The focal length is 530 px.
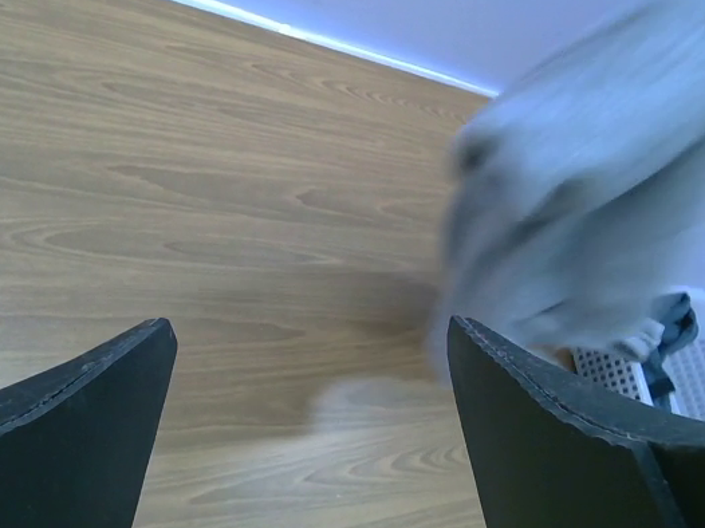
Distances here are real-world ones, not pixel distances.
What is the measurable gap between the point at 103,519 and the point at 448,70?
798mm

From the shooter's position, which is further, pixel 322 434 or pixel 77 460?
pixel 322 434

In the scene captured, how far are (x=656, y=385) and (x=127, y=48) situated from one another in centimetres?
67.4

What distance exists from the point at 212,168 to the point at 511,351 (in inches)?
17.98

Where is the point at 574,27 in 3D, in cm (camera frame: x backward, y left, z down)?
(-75.7, -31.5, -33.6)

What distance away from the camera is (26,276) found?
1.290ft

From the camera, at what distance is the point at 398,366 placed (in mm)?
539

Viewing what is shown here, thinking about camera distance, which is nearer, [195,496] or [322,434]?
[195,496]

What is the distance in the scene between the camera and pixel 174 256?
1.517ft

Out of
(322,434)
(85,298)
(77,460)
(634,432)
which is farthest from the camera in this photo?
(322,434)

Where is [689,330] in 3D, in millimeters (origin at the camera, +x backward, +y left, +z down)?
(-639, -404, 80)

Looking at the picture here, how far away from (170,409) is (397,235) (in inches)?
12.57

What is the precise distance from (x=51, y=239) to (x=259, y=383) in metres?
0.210

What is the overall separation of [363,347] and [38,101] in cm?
37.8

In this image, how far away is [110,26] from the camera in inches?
20.68

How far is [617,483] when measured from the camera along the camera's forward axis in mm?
66

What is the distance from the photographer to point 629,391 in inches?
22.89

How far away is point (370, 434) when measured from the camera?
1.612 ft

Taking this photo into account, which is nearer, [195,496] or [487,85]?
[195,496]

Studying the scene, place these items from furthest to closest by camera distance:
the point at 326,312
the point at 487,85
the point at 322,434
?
1. the point at 487,85
2. the point at 326,312
3. the point at 322,434

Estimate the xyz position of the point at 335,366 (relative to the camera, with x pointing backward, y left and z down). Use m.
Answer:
(-0.502, 0.016, 0.098)

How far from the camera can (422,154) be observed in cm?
69.5

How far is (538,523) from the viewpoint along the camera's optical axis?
0.090 metres
